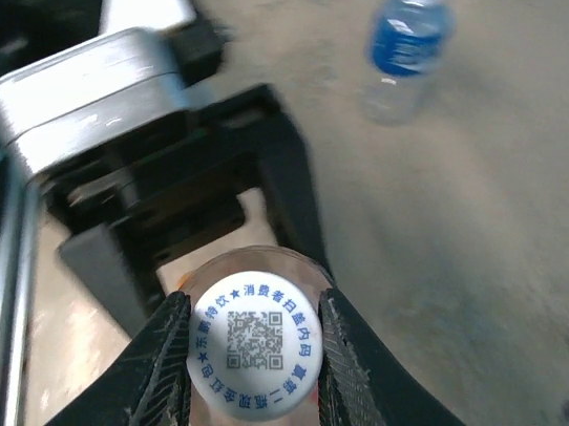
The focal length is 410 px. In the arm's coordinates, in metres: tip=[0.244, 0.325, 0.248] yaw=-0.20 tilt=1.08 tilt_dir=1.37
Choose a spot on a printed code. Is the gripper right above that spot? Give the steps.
Printed code: at (255, 332)
Where the gripper would land: (256, 311)
Gap right in the picture: about -0.001 m
Gap up in the picture: about -0.007 m
Picture right, in the arm's axes = (cos(yaw), sin(yaw)) = (cos(-0.20), sin(-0.20)) = (0.980, -0.199)
Picture up, in the arm's axes = (-sin(yaw), cos(yaw)) = (0.199, 0.980)
Move = gap right * picture right + gap up * picture up = -0.001 * (0.980, -0.199) + (-0.007) * (0.199, 0.980) = (-0.002, -0.007) m
New position = tip + move = (0.244, 0.325) + (-0.002, -0.007) = (0.242, 0.318) m
Length of the move = sqrt((-0.002)^2 + (-0.007)^2) = 0.007 m
Lined up (within 0.02 m)? 0.007 < 0.02, so yes
